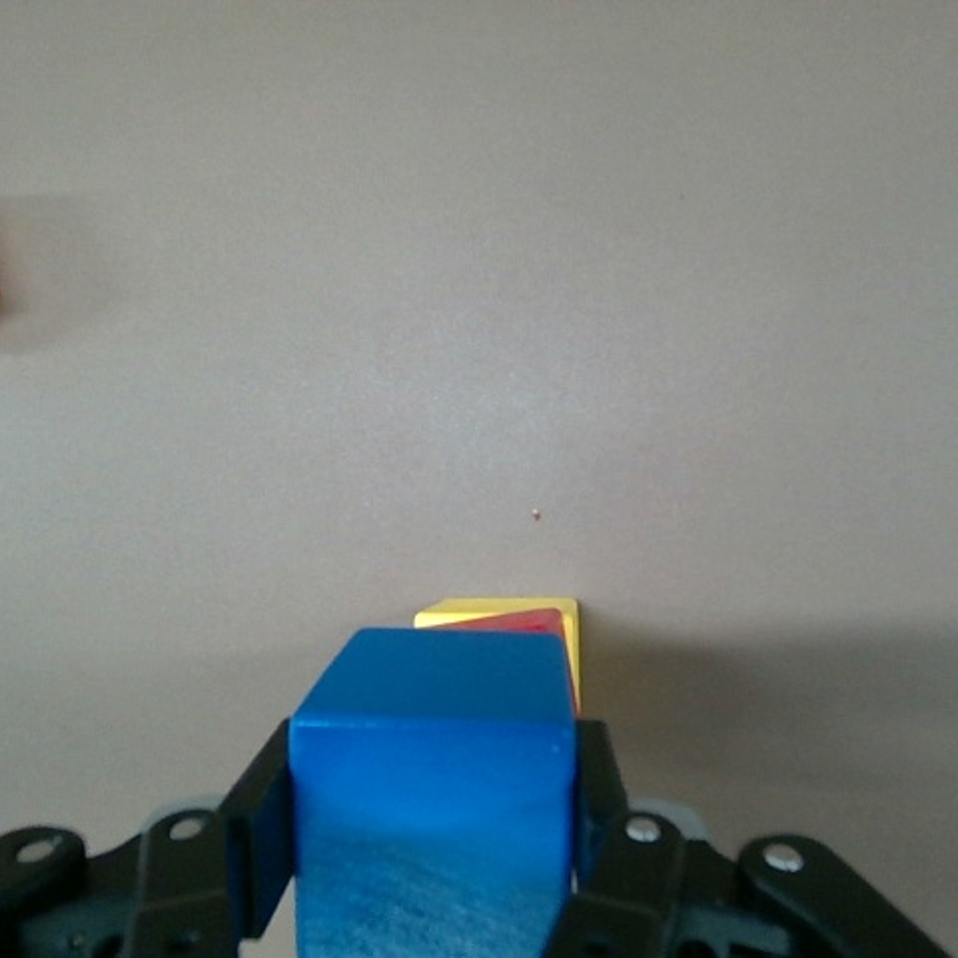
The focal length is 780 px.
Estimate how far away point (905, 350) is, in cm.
27.2
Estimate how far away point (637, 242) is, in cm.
28.7
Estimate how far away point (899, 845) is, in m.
0.265
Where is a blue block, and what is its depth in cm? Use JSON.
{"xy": [434, 743], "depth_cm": 13.3}
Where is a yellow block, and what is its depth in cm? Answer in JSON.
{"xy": [456, 609], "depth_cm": 27.5}
